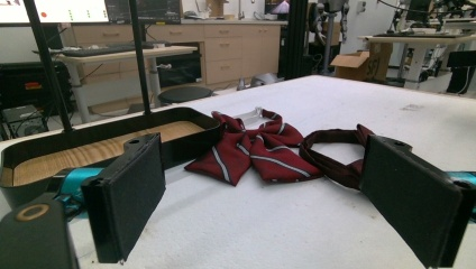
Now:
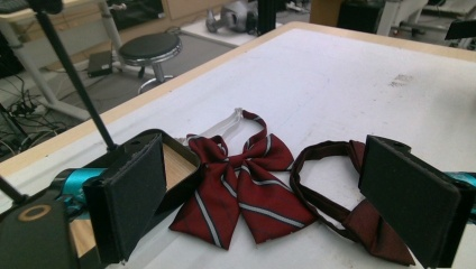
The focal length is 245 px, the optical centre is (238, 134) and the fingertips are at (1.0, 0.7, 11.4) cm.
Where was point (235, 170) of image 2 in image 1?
[250, 139]
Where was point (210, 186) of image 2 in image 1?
[226, 144]
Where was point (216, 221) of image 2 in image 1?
[228, 165]
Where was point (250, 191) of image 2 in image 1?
[262, 150]
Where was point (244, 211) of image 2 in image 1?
[255, 163]
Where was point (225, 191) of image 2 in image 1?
[239, 150]
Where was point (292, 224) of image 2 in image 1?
[298, 172]
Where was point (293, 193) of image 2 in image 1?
[302, 157]
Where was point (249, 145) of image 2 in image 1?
[265, 126]
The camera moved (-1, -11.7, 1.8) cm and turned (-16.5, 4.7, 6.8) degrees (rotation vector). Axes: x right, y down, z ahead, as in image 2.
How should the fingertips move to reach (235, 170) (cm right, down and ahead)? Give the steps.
Same point in image 1: (250, 139)
Lens distortion: small
With the camera's turn undone = (250, 139) rotated by (16.5, -4.7, -6.8) degrees = (226, 67)
Disparity in y = 67 − 170 = -103 px
Pixels from centre = 67 − 134 = -67 px
Depth = (focal length × move down − pixels from centre × move ahead) / disparity = (245 × (-11.7) − (-67) × 1.8) / (-103) = (-2866.5 − (-120.6)) / (-103) = -2745.9 / (-103) = 26.7 cm
Right of the camera = (x − centre x) × depth / focal length = (235 − 238) × 26.7 / 245 = -0.3 cm
Down from the camera = (y − centre y) × depth / focal length = (170 − 134) × 26.7 / 245 = 3.9 cm
From the fingertips = (right, down, depth) − fingertips = (-0.3, 3.9, 26.7) − (1.0, 0.7, 11.4) = (-1.3, 3.2, 15.3) cm
Between the fingers? no
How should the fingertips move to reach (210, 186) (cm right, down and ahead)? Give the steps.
Same point in image 1: (226, 144)
Lens distortion: small
With the camera's turn undone = (226, 144) rotated by (16.5, -4.7, -6.8) degrees = (202, 75)
Disparity in y = 75 − 186 = -111 px
Pixels from centre = 75 − 134 = -59 px
Depth = (focal length × move down − pixels from centre × move ahead) / disparity = (245 × (-11.7) − (-59) × 1.8) / (-111) = (-2866.5 − (-106.2)) / (-111) = -2760.3 / (-111) = 24.9 cm
Right of the camera = (x − centre x) × depth / focal length = (210 − 238) × 24.9 / 245 = -2.8 cm
Down from the camera = (y − centre y) × depth / focal length = (186 − 134) × 24.9 / 245 = 5.3 cm
From the fingertips = (right, down, depth) − fingertips = (-2.8, 5.3, 24.9) − (1.0, 0.7, 11.4) = (-3.8, 4.6, 13.5) cm
Between the fingers? no
